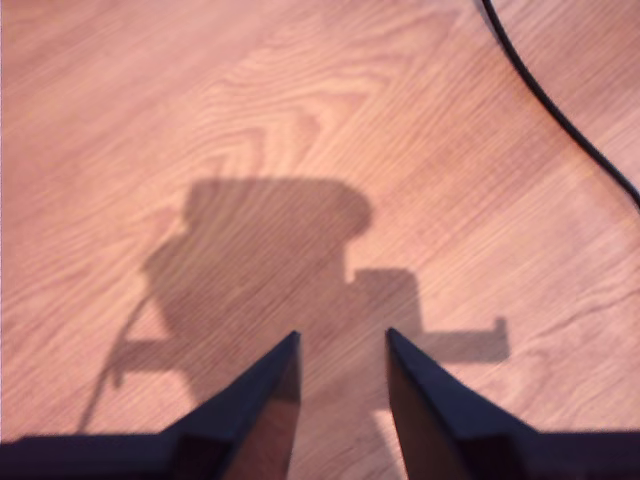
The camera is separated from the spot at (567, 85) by 25 centimeters.
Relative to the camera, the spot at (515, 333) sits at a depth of 22 centimeters.
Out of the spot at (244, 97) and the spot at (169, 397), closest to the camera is the spot at (169, 397).
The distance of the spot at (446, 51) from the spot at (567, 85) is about 7 centimeters.
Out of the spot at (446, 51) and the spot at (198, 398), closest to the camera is the spot at (198, 398).
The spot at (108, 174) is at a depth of 24 centimeters.
